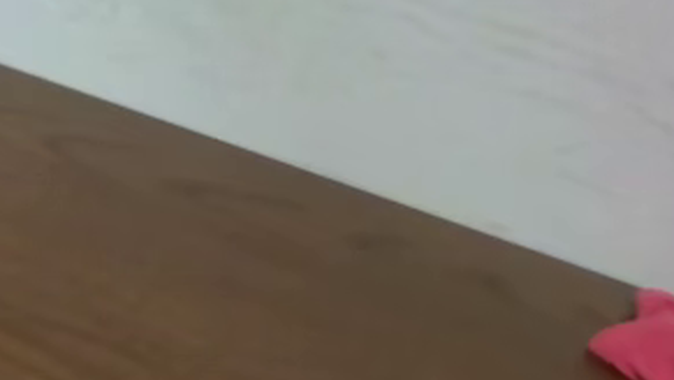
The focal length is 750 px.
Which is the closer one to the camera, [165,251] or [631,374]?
[165,251]

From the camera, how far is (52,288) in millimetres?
381

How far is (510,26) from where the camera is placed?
1.877ft

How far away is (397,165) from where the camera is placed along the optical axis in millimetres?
617

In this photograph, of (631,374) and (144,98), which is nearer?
(631,374)

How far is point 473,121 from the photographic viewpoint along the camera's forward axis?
598mm

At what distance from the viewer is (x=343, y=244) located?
536mm

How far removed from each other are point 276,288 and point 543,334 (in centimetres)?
18.0

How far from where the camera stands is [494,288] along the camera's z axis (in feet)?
1.821

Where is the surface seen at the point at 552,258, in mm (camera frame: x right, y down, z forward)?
(163, 54, 632)

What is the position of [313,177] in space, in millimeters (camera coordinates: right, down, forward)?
(-21, -10, 618)

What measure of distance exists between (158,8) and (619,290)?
41.5 centimetres

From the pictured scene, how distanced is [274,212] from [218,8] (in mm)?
169

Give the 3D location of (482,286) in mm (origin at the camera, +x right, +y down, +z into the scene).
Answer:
(98, 67, 553)

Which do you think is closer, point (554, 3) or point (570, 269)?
point (554, 3)

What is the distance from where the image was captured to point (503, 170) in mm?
610

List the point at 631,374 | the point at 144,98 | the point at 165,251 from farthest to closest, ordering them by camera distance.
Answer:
1. the point at 144,98
2. the point at 631,374
3. the point at 165,251

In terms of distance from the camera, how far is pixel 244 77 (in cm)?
60.2

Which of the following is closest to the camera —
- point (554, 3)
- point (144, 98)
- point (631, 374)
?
point (631, 374)

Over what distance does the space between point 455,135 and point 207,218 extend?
0.209m

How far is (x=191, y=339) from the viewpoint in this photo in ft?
1.269

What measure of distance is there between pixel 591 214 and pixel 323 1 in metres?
0.258

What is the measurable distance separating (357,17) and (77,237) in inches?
10.69
